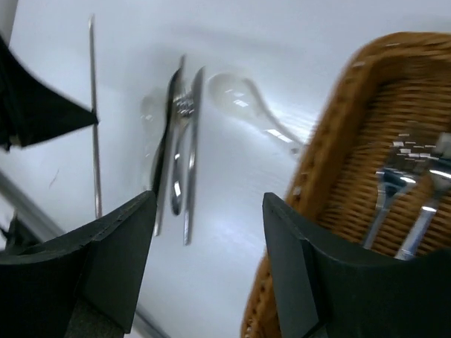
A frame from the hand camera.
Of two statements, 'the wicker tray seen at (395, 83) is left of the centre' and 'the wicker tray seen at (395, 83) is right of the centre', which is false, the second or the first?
The first.
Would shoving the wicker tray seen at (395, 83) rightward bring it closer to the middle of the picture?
No.
